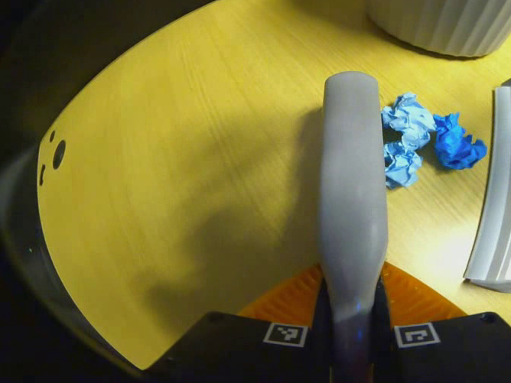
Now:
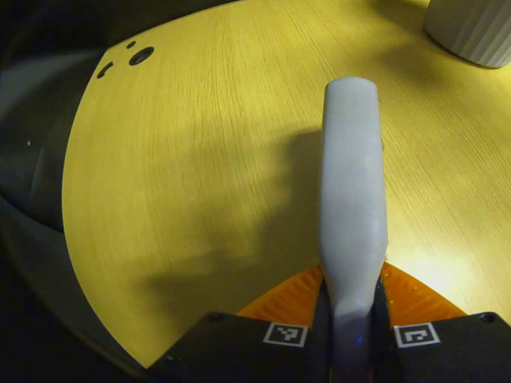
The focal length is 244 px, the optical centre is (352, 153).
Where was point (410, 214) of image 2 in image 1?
hidden
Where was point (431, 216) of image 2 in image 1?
hidden
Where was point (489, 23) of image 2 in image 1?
out of view
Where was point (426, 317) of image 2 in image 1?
on the gripper
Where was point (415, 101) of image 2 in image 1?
hidden
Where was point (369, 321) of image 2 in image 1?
on the gripper
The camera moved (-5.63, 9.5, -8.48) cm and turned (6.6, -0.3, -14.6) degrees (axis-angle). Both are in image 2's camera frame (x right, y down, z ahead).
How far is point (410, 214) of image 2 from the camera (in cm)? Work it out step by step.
Match in image 1: hidden, so can't triangulate
Estimated depth ≈ 19.2 cm
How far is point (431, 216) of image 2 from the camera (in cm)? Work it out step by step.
Match in image 1: hidden, so can't triangulate
Estimated depth ≈ 19.3 cm
